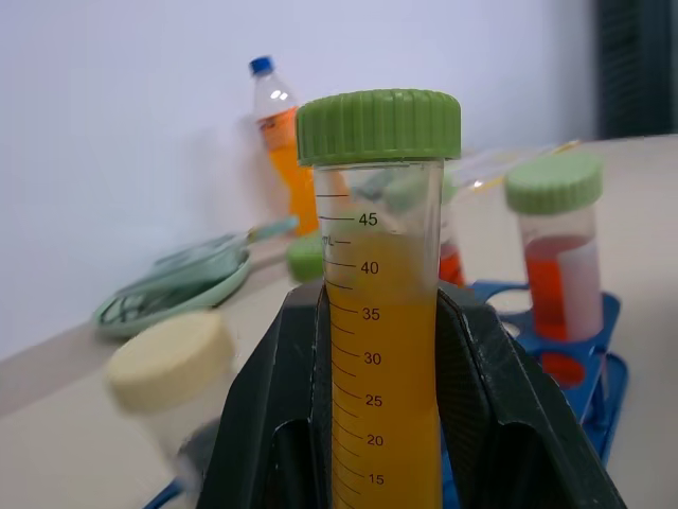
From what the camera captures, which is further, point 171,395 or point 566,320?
point 566,320

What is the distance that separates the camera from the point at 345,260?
8.3 cm

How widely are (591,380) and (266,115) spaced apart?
0.51m

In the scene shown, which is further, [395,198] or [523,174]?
[523,174]

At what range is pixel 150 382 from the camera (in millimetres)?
109

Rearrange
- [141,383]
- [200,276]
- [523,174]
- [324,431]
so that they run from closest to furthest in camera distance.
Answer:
[324,431] < [141,383] < [523,174] < [200,276]

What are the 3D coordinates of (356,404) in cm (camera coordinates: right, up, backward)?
(0.4, -3.1, -8.9)

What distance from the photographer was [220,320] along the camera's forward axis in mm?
127

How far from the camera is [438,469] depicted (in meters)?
0.10

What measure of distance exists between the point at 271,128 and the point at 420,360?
0.52 m

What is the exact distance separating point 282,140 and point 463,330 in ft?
1.73

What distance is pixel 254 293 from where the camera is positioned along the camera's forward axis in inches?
18.62

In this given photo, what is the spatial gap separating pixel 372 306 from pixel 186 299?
417 mm

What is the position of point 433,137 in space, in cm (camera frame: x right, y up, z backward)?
(1.6, 2.1, -7.3)

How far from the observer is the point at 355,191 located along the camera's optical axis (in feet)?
0.26

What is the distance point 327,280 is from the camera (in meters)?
0.09

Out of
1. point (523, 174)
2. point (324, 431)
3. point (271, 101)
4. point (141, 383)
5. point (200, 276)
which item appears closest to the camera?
point (324, 431)

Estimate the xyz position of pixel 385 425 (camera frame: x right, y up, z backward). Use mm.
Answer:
(10, -35, -88)

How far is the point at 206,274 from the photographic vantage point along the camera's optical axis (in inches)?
17.81

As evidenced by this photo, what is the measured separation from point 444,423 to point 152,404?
0.08m

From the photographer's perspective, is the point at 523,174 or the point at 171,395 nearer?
the point at 171,395

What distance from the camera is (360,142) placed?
0.237ft

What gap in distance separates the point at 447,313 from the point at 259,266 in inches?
19.13
